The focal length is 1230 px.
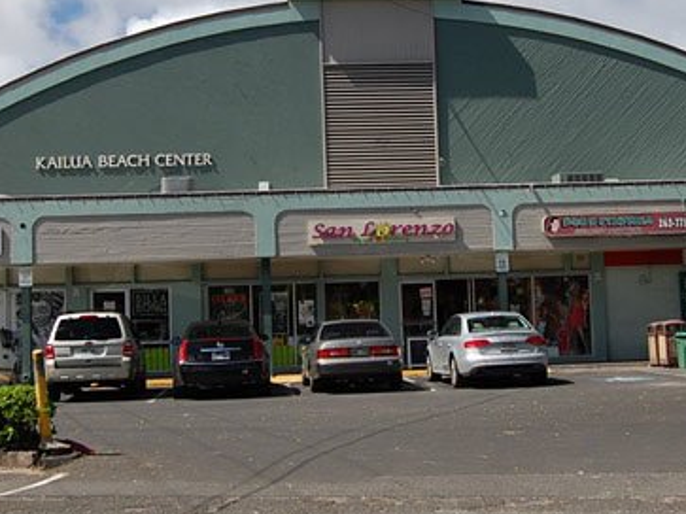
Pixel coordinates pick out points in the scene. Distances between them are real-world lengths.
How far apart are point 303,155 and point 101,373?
40.7 feet

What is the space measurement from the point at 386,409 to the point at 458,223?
11.9 meters

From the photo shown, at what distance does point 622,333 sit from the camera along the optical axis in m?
32.3

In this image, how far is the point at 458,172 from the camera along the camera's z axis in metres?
34.2

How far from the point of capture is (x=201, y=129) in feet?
112

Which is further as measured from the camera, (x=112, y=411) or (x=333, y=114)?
(x=333, y=114)

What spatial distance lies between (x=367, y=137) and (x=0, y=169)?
33.5 ft

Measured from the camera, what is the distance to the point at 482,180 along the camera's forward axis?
34.1m

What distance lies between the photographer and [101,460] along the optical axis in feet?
47.6

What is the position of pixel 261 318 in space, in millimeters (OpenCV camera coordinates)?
(-2094, 1566, 31773)

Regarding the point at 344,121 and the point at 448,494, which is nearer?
the point at 448,494

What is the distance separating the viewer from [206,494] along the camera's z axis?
12216 mm

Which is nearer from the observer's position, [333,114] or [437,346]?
[437,346]

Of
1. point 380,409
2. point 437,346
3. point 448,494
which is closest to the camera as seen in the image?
point 448,494

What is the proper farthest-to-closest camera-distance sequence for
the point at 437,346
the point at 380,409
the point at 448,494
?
the point at 437,346 → the point at 380,409 → the point at 448,494

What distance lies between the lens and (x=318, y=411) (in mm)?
19732

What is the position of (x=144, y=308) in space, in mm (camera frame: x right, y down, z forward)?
(-5198, 1346, 32324)

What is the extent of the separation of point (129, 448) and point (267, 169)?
63.1 feet

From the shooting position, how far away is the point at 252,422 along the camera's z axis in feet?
59.9

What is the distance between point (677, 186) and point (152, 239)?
44.0 ft

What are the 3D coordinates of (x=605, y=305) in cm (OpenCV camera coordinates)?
(689, 125, 3232)

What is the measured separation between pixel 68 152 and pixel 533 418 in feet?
66.3

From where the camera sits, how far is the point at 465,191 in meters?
31.0
